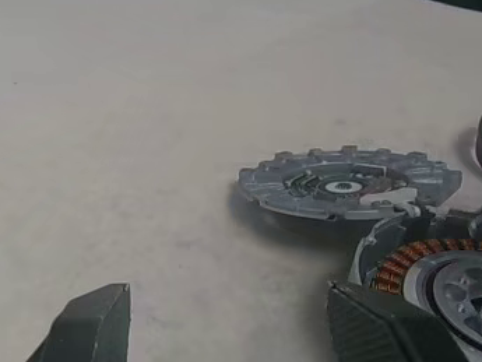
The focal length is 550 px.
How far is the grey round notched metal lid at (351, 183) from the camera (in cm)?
21.9
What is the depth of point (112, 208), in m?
0.24
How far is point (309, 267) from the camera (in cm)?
20.9
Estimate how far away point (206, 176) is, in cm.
25.7
